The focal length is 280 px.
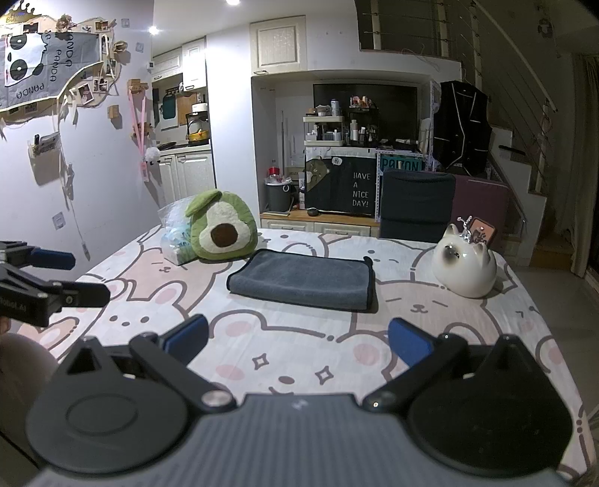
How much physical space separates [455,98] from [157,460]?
226.9cm

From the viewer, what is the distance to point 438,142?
1.785 metres

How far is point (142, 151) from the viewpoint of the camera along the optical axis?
1144 millimetres

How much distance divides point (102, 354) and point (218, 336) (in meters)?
0.427

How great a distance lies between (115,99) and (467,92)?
2216 mm

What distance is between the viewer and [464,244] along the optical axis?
531mm

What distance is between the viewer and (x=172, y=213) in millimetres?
697

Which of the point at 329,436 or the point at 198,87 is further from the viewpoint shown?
the point at 198,87

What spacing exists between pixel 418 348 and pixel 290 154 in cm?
276.3

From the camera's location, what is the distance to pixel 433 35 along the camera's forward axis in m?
1.446

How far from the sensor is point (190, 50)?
194.9cm

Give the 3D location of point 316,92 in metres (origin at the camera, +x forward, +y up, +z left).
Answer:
(2.277, 1.498, -0.162)

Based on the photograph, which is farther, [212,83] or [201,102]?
[201,102]

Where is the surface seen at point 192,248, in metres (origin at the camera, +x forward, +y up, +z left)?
(0.696, 0.015, 0.281)

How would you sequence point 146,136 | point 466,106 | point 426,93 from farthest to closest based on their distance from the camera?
point 426,93 > point 466,106 > point 146,136

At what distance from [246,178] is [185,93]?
1.288 m

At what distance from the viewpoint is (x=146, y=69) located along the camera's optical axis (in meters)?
1.025

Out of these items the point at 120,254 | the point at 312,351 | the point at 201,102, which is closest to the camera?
the point at 312,351

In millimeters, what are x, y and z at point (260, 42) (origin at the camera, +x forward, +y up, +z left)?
(1770, 1714, 311)

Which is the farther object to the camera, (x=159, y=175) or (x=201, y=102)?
(x=201, y=102)

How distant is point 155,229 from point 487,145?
87.08 inches

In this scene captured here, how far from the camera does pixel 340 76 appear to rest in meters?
2.008

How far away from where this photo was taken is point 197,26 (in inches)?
65.10
